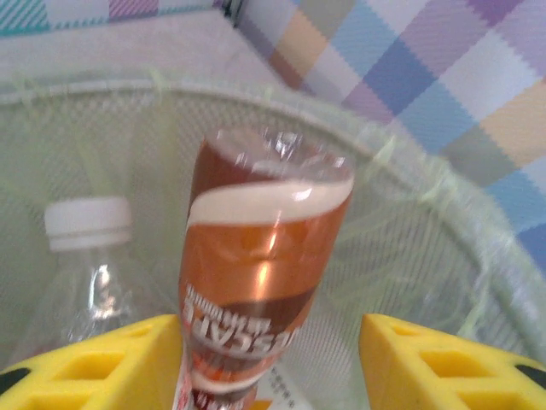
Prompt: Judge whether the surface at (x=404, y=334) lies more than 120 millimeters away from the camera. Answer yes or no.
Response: no

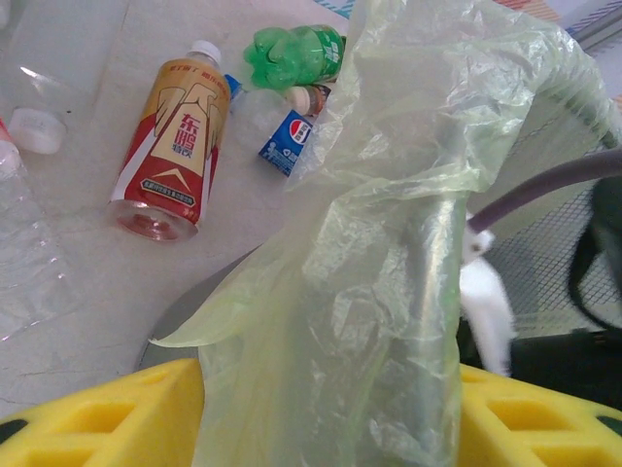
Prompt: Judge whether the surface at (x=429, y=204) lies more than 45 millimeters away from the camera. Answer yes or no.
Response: yes

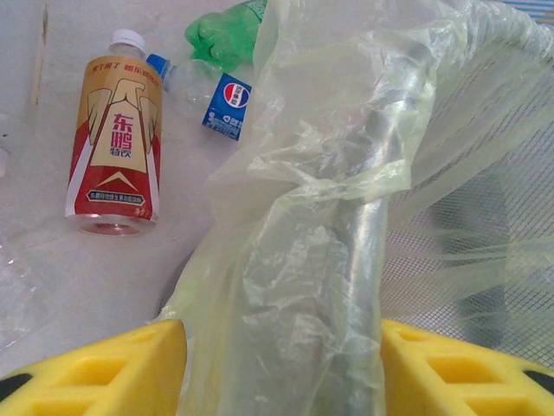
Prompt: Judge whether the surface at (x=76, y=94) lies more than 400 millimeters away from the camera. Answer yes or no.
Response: no

